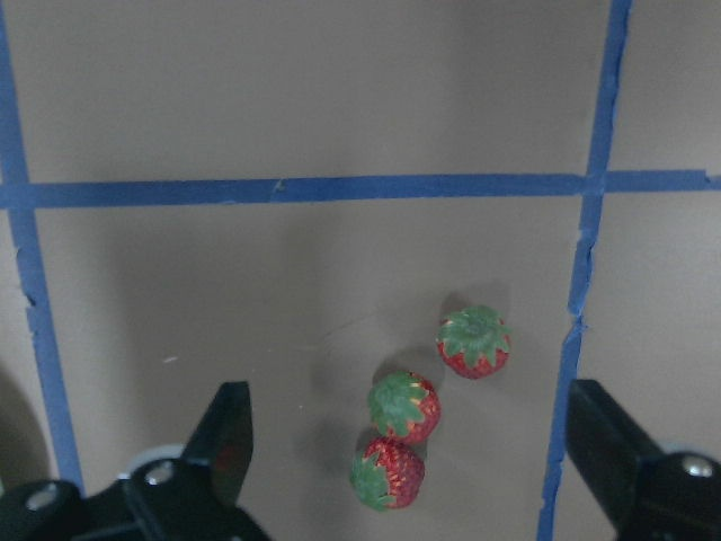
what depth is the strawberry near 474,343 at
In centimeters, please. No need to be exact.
about 22 centimeters
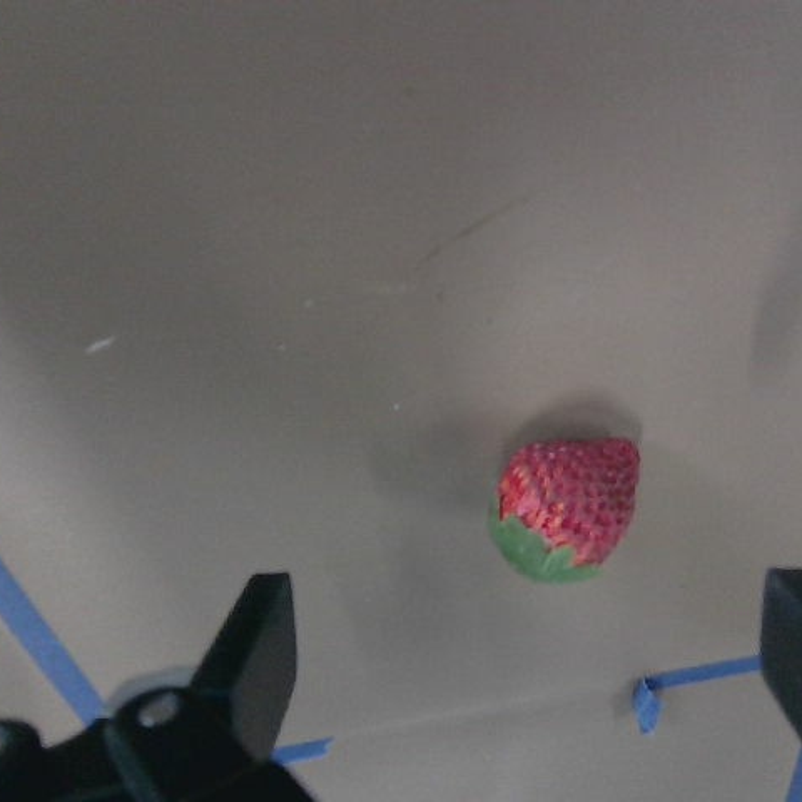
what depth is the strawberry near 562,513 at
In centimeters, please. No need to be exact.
about 17 centimeters
